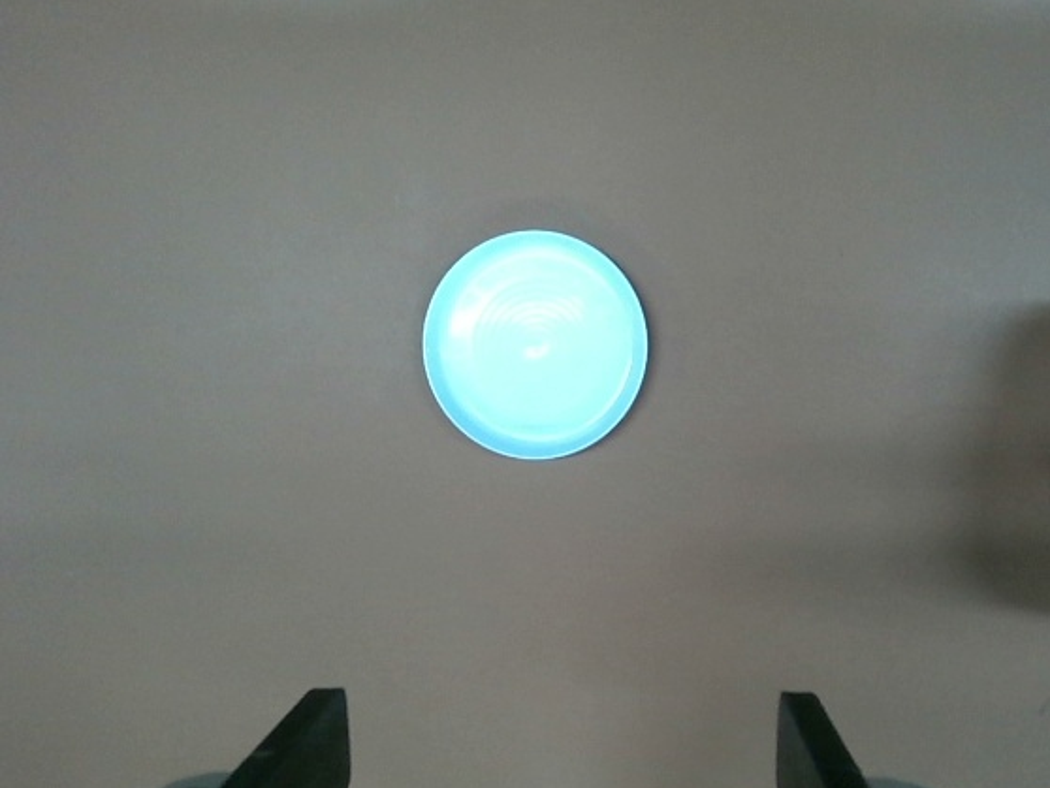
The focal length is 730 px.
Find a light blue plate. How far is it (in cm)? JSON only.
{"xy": [537, 331], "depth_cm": 60.7}
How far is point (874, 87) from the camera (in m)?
0.569
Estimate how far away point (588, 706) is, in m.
0.652
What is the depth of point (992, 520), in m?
0.606
